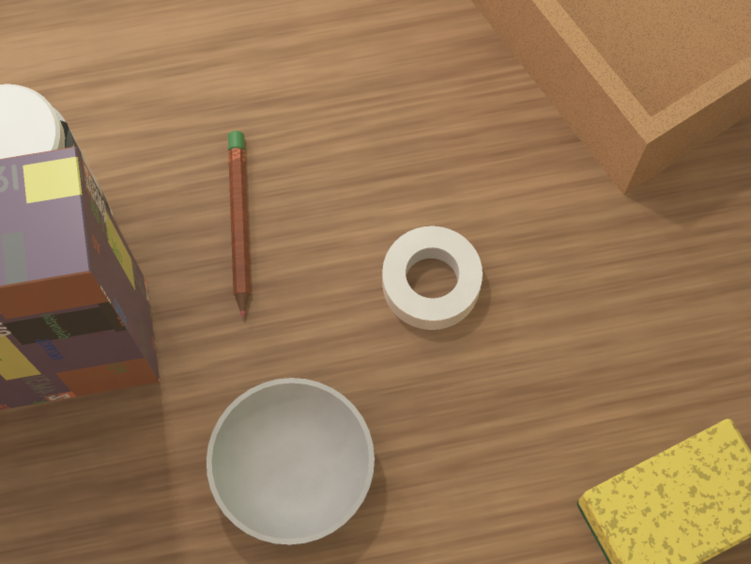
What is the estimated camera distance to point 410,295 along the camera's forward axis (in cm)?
77.2

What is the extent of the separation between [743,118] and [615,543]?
29.0cm

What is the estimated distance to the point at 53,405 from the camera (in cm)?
77.1

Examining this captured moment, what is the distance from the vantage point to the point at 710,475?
28.55 inches

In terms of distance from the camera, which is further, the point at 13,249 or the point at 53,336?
the point at 53,336

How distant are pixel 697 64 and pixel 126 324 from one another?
40.7cm

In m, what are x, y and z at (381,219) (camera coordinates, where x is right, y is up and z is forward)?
(0.004, 0.039, 0.808)

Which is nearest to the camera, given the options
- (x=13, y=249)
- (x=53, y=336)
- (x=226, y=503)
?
(x=13, y=249)

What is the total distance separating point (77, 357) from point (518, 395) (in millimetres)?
255

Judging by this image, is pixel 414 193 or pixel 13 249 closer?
pixel 13 249

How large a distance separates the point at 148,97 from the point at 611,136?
29.2 centimetres

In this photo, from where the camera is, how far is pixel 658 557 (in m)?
0.711

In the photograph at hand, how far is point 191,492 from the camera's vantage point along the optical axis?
0.754m

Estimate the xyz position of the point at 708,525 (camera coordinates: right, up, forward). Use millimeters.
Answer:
(182, -133, 716)

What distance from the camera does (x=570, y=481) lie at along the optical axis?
2.478 ft

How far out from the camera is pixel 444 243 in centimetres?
78.3

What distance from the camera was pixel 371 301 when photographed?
0.791m

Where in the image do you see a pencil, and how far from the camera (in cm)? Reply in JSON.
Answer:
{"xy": [238, 219], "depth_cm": 79.8}
